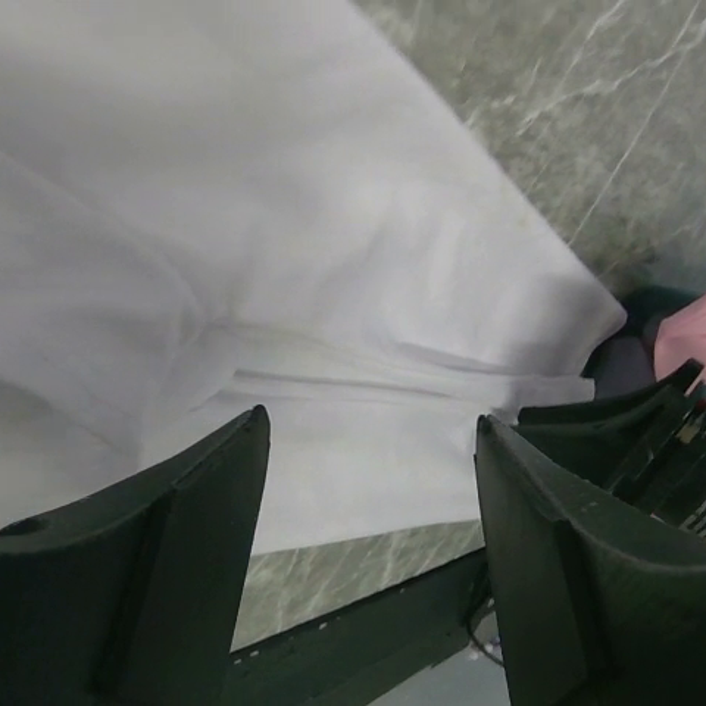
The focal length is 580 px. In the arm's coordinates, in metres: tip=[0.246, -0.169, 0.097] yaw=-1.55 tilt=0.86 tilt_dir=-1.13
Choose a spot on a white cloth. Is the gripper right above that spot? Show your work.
White cloth: at (205, 209)
Where the gripper would land: (191, 309)
Error right in the picture ≈ 0.011 m
Error up in the picture ≈ 0.034 m
Picture right, in the arm's axes = (cos(yaw), sin(yaw)) = (cos(-1.55), sin(-1.55)) = (0.021, -1.000)
Picture up, in the arm's axes = (-sin(yaw), cos(yaw)) = (1.000, 0.021)
Move = error right * picture right + error up * picture up = 0.011 * (0.021, -1.000) + 0.034 * (1.000, 0.021) = (0.034, -0.010) m
Target = tip + move = (0.246, -0.169) + (0.034, -0.010) = (0.280, -0.179) m
Length of the move = sqrt(0.034^2 + (-0.010)^2) = 0.035 m
Lined up (within 0.02 m)? 0.035 >= 0.02, so no
